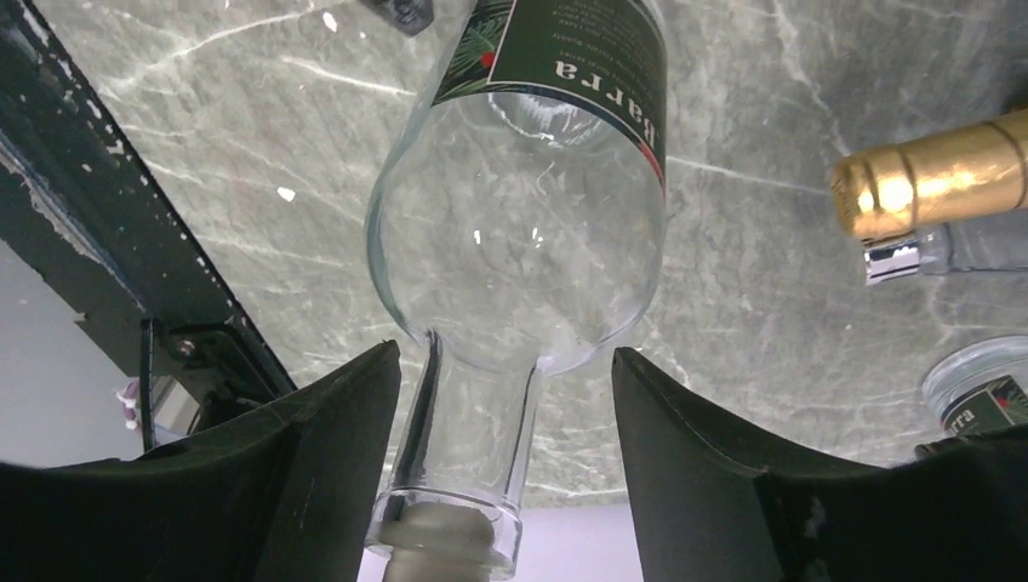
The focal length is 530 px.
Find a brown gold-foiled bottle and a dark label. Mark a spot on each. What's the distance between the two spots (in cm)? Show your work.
Brown gold-foiled bottle: at (947, 176), depth: about 15.2 cm
Dark label: at (576, 51), depth: about 15.0 cm
Offset across the image: about 11.4 cm
Depth offset = 15.2 - 15.0 = 0.2 cm
Straight-line distance = sqrt(offset across the image^2 + depth offset^2) = sqrt(11.4^2 + 0.2^2) = 11.4 cm
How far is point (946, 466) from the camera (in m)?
0.04
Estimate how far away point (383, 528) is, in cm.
11.1
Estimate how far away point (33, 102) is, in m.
0.27
